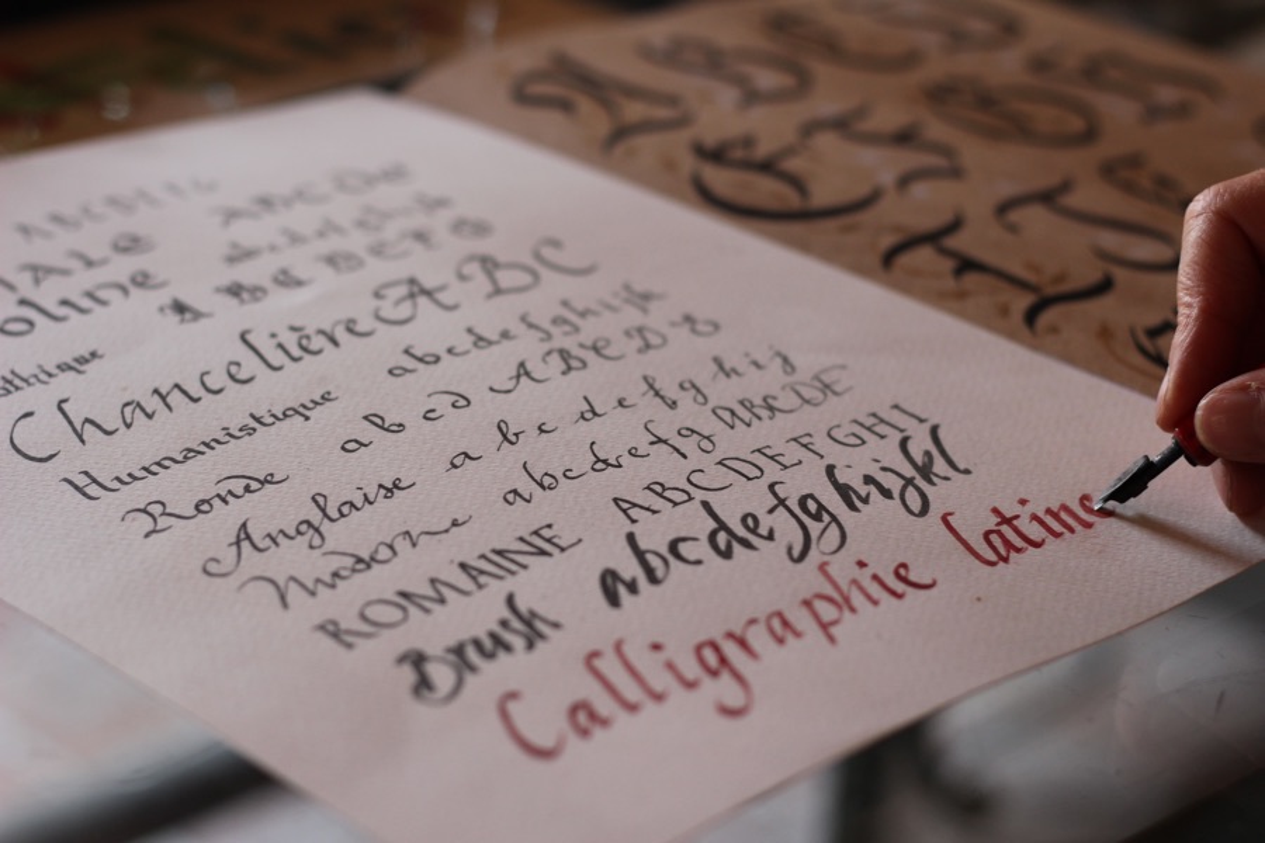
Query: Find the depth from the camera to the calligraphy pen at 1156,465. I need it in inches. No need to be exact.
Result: ~21 in.
